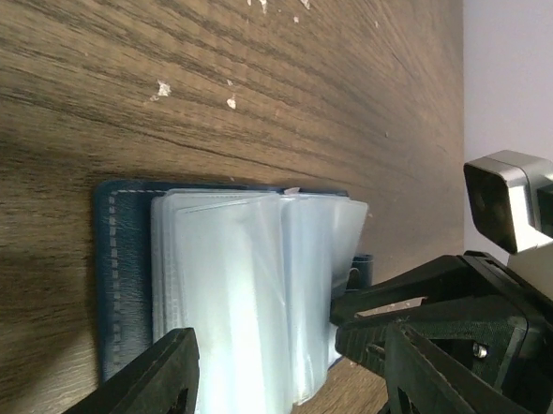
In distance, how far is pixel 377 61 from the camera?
0.290 metres

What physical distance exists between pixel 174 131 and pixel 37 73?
0.042 metres

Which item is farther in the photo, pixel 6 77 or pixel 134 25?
pixel 134 25

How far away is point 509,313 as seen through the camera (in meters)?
0.153

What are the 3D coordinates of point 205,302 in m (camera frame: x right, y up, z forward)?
(-0.023, -0.031, 0.122)

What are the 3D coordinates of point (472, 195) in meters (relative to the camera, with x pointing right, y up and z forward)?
(0.106, 0.006, 0.193)

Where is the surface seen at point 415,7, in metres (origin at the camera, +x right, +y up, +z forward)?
(0.151, 0.216, 0.393)

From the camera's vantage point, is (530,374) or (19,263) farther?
(530,374)

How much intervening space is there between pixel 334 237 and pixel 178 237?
0.330 feet

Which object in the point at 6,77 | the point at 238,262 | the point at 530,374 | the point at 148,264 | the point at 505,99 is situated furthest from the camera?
the point at 505,99

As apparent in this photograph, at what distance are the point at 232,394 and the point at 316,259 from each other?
0.073 m

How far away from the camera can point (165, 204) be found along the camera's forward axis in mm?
111

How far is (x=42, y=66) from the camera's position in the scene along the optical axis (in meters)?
0.092

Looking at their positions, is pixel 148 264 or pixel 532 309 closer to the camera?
pixel 148 264

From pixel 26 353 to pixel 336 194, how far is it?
0.568 feet

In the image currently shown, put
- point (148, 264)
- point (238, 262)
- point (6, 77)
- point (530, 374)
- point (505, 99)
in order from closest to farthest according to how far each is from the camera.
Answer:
1. point (6, 77)
2. point (148, 264)
3. point (238, 262)
4. point (530, 374)
5. point (505, 99)

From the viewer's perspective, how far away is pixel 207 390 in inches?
4.80

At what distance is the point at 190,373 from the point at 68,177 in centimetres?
5.9

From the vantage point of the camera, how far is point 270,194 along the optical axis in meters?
0.156

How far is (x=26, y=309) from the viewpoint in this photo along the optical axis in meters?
0.088

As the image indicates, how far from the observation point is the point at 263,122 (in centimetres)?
16.5

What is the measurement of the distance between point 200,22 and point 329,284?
0.134 meters

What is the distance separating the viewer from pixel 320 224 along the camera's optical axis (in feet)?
0.596
